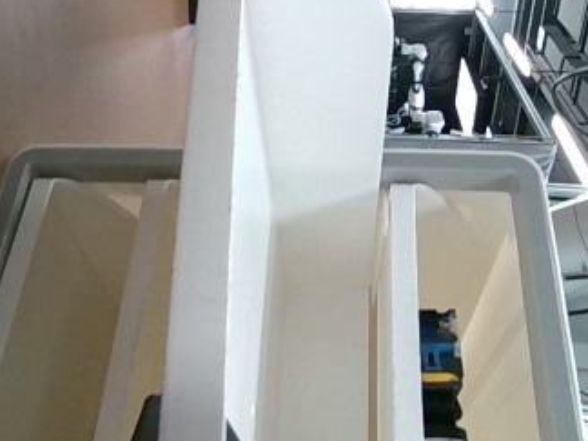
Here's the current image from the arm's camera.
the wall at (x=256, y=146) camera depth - 324mm
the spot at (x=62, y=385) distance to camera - 369mm
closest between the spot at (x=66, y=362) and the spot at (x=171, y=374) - The spot at (x=171, y=374)
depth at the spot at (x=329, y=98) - 324mm
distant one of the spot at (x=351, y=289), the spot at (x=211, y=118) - The spot at (x=351, y=289)
